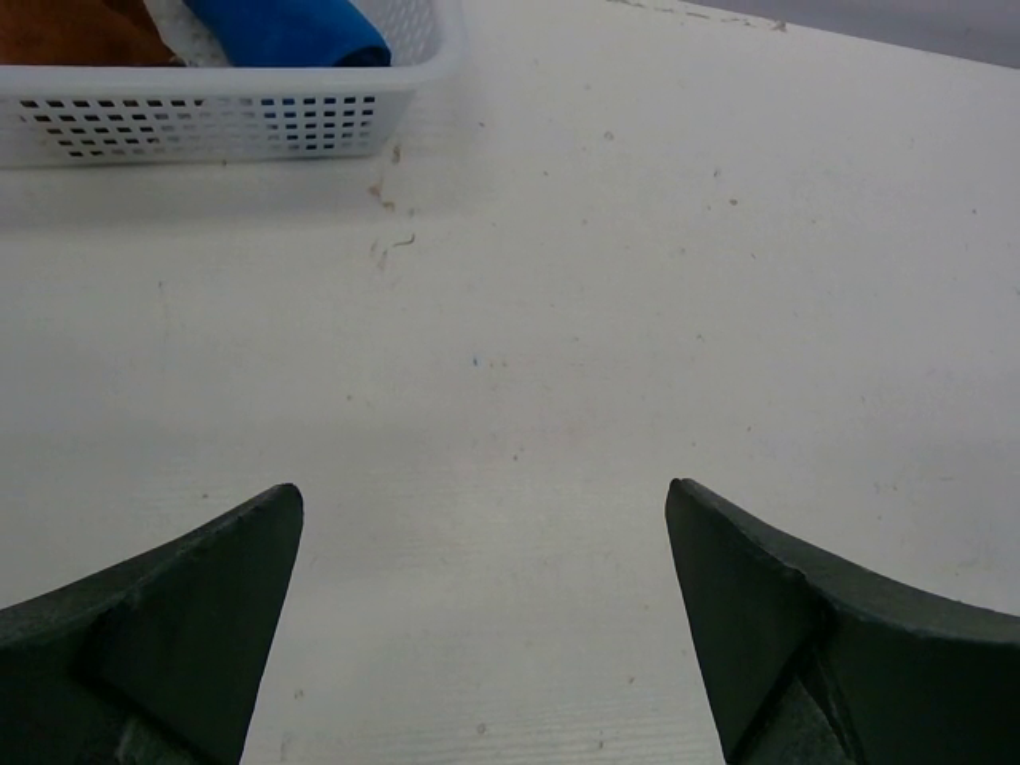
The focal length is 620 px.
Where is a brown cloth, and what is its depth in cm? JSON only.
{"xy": [43, 32], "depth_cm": 30.2}
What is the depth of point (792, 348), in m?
0.444
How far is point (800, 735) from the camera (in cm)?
8.3
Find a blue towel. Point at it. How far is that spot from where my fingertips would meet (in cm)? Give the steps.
Where the fingertips would meet: at (485, 490), depth ≈ 14.8 cm
Blue towel: at (260, 32), depth ≈ 34.5 cm
Forward = object depth - fingertip depth = 34.5 - 14.8 = 19.7 cm
Right of the fingertips ≈ -13.8 cm
Down from the fingertips ≈ -22.4 cm
Total distance = √(forward² + right² + down²) = √(19.7² + (-13.8)² + (-22.4)²) = 32.9 cm
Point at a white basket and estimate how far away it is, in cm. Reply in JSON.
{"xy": [211, 110], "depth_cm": 31.5}
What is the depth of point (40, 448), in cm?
30.7
